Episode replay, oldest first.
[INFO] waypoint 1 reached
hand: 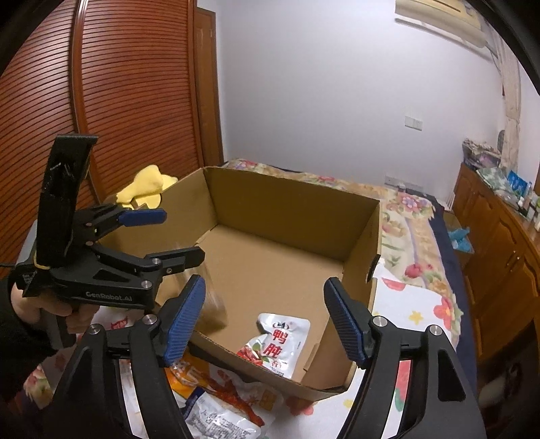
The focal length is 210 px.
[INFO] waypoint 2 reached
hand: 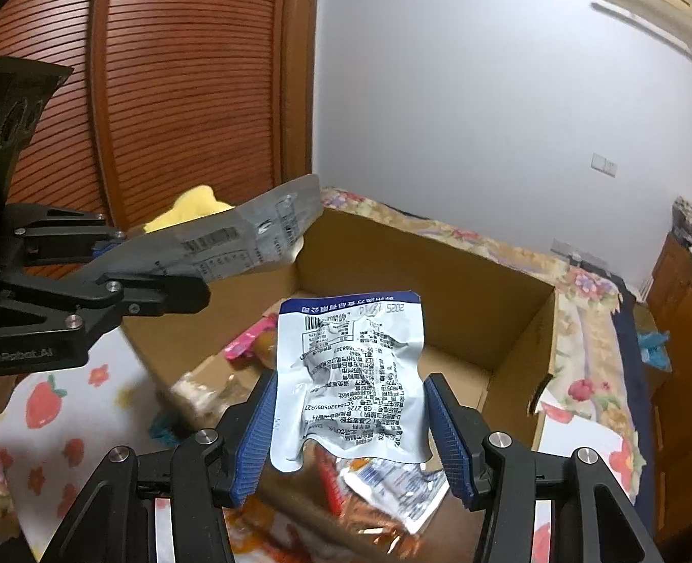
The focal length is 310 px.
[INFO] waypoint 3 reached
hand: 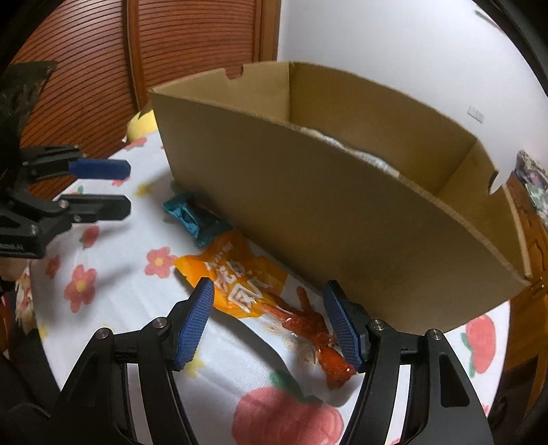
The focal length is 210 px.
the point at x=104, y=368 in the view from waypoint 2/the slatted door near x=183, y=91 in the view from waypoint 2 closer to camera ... the point at x=104, y=368 in the view from waypoint 2
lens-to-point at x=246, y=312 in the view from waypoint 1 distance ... 25cm
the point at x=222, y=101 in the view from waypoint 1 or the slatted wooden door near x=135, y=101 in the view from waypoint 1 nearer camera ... the slatted wooden door near x=135, y=101 in the view from waypoint 1
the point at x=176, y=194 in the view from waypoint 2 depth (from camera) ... 82cm
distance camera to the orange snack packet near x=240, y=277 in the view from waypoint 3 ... 14cm
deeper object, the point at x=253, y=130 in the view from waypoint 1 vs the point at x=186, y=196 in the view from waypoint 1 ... the point at x=253, y=130 in the view from waypoint 1
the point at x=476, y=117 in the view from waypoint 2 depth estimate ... 147cm
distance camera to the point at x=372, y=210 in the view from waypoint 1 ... 24cm
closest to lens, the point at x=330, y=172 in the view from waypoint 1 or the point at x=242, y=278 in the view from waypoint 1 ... the point at x=242, y=278 in the view from waypoint 1
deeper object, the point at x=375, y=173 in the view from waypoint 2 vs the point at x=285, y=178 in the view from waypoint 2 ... the point at x=375, y=173 in the view from waypoint 2
